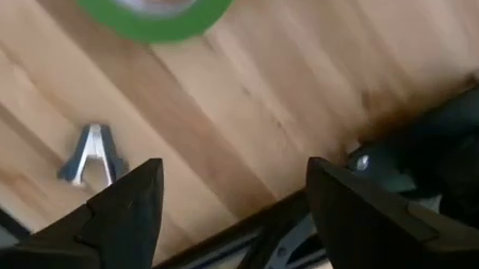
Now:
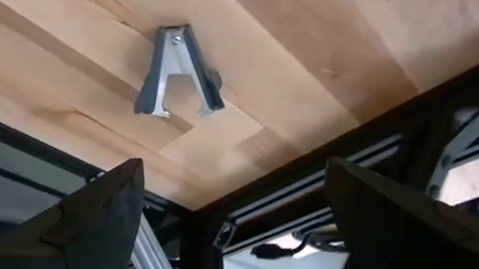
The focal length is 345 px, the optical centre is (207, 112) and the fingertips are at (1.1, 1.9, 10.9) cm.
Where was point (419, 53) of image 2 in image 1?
[268, 169]
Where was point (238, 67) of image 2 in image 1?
[140, 159]
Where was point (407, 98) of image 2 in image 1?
[269, 203]
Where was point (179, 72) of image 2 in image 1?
[94, 154]
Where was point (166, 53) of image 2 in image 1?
[88, 141]
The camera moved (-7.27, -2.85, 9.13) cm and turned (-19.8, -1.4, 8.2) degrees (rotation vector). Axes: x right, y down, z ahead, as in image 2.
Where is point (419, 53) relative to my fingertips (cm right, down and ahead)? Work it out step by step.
In image 1: (268, 169)
Lens distortion: small
With the camera's turn undone = (268, 169) rotated by (19.8, 1.4, -8.2) degrees = (276, 39)
Disparity in x = 276 − 419 = -143 px
Pixels from centre = 276 − 207 = 69 px
Depth = (focal length × move right − pixels from centre × move ahead) ÷ disparity = (345 × (-7.27) − 69 × 9.13) ÷ (-143) = (-2508.15 − 629.97) ÷ (-143) = -3138.12 ÷ (-143) = 21.9 cm
Right of the camera ≈ 13.6 cm
Down from the camera ≈ -3.8 cm
From the fingertips = (right, down, depth) − fingertips = (13.6, -3.8, 21.9) − (1.1, 1.9, 10.9) = (12.5, -5.7, 11.0) cm
Is that point where the fingertips would close? no
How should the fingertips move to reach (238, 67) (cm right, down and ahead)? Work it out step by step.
In image 1: (140, 159)
Lens distortion: small
With the camera's turn undone = (140, 159) rotated by (19.8, 1.4, -8.2) degrees = (147, 48)
Disparity in x = 147 − 238 = -91 px
Pixels from centre = 147 − 207 = -60 px
Depth = (focal length × move right − pixels from centre × move ahead) ÷ disparity = (345 × (-7.27) − (-60) × 9.13) ÷ (-91) = (-2508.15 − (-547.8)) ÷ (-91) = -1960.35 ÷ (-91) = 21.5 cm
Right of the camera = (x − centre x) × depth ÷ focal length = (238 − 207) × 21.5 ÷ 345 = 1.9 cm
Down from the camera = (y − centre y) × depth ÷ focal length = (67 − 112) × 21.5 ÷ 345 = -2.8 cm
From the fingertips = (right, down, depth) − fingertips = (1.9, -2.8, 21.5) − (1.1, 1.9, 10.9) = (0.8, -4.7, 10.6) cm
Is that point where the fingertips would close? no
